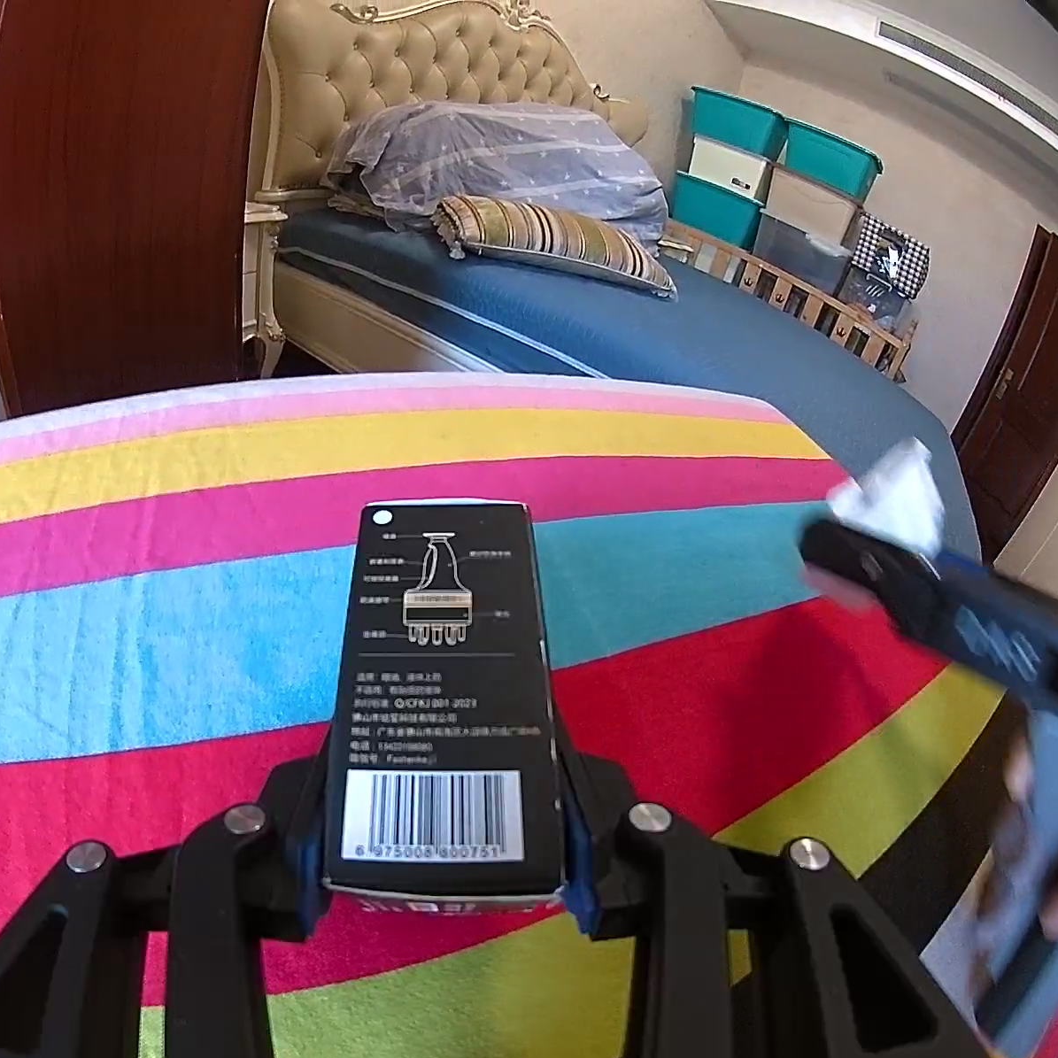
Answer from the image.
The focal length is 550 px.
Query: In a left-right mirrored copy of this photo, which side shows the striped cloth at x=15, y=641, left or right?
A. right
B. left
Result: A.
Query: If only the right half of the picture were blacked out, would the striped cloth at x=15, y=641 be mostly blacked out too?
A. no
B. yes
Result: A.
